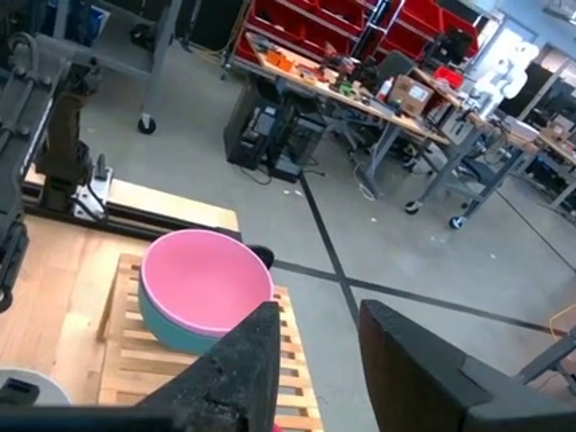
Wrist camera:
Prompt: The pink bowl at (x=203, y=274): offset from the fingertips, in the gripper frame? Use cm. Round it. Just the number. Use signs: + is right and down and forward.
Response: [-10, 17, 39]

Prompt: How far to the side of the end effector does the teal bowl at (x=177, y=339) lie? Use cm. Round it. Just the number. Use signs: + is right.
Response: -12

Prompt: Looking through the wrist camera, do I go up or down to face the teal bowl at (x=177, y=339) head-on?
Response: down

